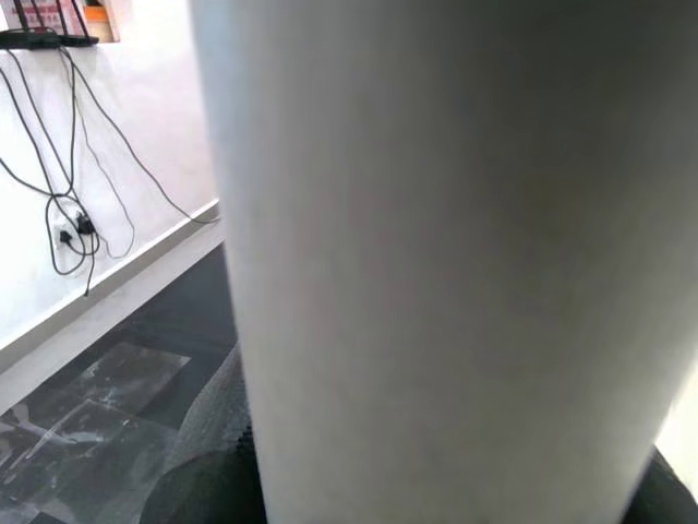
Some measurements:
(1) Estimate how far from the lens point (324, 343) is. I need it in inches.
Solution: It's 2.1 in away.
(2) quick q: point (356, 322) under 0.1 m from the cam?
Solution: yes
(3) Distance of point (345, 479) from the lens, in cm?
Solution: It's 6.0 cm away.
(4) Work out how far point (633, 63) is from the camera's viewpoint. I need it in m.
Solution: Approximately 0.040 m.
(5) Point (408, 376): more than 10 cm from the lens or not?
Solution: no
